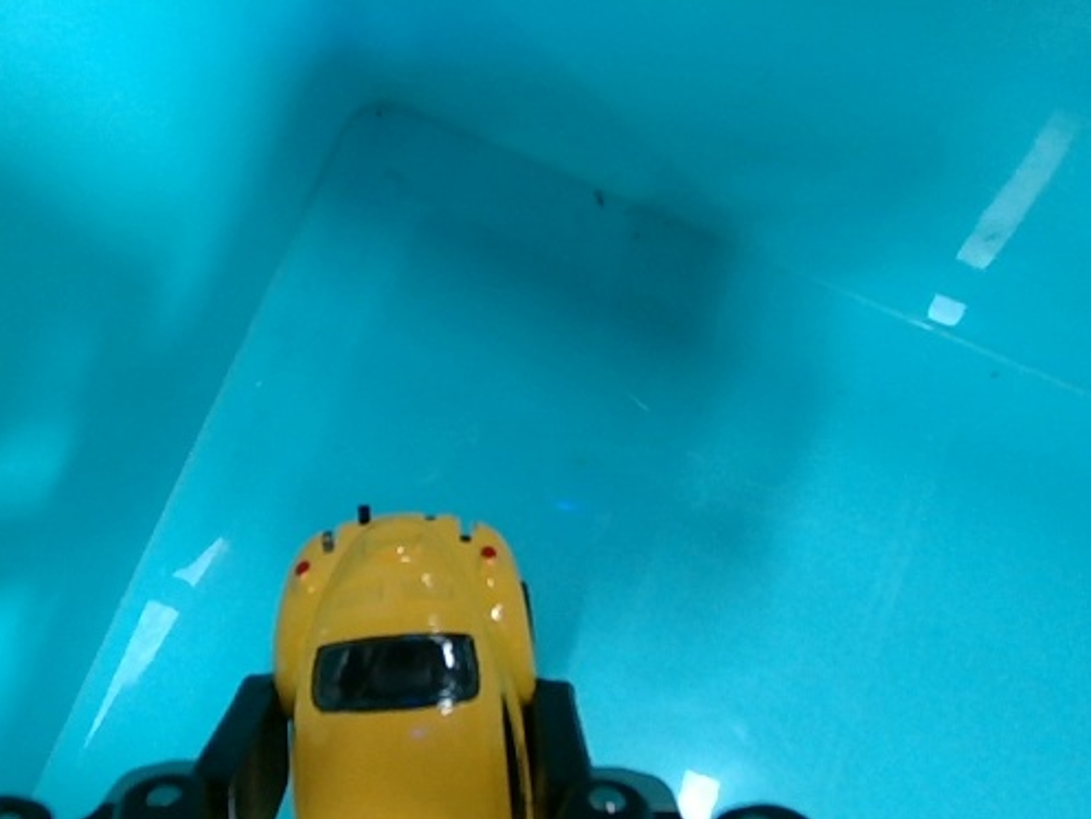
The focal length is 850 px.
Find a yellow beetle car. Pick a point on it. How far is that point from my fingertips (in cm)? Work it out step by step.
Where the fingertips would meet: at (412, 727), depth ≈ 16.4 cm
Yellow beetle car: at (402, 651), depth ≈ 14.0 cm
Forward = object depth - fingertip depth = 14.0 - 16.4 = -2.4 cm
Right of the fingertips ≈ 0.0 cm
Down from the fingertips ≈ -2.1 cm
Straight-line distance = sqrt(forward^2 + right^2 + down^2) = sqrt((-2.4)^2 + 0.0^2 + (-2.1)^2) = 3.2 cm
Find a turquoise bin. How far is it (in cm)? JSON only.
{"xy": [699, 240], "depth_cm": 18.0}
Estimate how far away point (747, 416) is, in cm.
17.7
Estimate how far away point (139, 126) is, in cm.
13.5
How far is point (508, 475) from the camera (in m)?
0.184
